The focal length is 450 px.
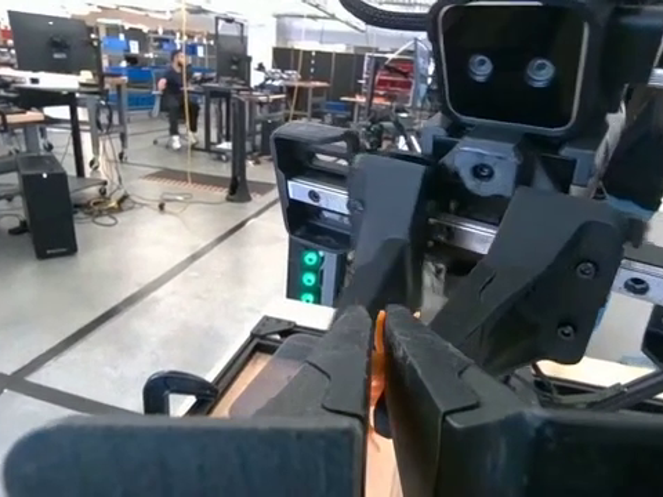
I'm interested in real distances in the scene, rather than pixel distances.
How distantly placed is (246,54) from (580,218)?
5561 millimetres

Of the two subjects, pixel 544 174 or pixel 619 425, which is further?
pixel 544 174

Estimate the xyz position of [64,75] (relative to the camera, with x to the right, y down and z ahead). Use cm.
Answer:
(-211.6, -137.4, 354.0)

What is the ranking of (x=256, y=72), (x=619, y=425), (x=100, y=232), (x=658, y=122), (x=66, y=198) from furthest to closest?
(x=256, y=72)
(x=100, y=232)
(x=66, y=198)
(x=658, y=122)
(x=619, y=425)

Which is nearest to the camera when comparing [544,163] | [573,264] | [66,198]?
[573,264]

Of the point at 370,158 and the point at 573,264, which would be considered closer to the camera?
the point at 573,264

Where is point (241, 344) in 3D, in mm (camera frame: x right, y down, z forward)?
(-143, 152, 710)

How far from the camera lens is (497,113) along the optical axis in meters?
0.152

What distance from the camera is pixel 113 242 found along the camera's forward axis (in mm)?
3335

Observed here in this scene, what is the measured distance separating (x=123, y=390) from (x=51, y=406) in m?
0.259

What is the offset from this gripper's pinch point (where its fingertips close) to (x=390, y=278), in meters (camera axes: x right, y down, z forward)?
(0.006, -0.011, 0.024)

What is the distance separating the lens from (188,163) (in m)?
5.640

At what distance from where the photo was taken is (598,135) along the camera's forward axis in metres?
0.144

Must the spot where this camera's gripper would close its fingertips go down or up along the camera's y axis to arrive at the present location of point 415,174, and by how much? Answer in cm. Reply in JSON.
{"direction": "up", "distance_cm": 4.4}

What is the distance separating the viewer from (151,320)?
7.799ft

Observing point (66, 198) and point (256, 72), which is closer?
point (66, 198)

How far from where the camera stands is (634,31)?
0.396ft

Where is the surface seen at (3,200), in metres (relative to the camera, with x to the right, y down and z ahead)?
(-2.633, -0.383, 3.583)

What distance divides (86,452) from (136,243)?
360.9 cm

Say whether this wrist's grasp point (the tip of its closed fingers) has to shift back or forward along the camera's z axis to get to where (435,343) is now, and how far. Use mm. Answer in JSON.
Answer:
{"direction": "back", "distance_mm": 26}

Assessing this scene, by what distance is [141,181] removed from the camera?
4.931 metres

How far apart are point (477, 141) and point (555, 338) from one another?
0.070m

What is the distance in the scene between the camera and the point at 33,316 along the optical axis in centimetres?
233.3

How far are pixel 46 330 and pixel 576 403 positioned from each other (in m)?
2.396

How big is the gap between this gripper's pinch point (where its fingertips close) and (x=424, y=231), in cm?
5.9

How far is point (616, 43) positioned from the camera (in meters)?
0.125

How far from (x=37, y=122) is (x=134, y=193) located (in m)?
1.314
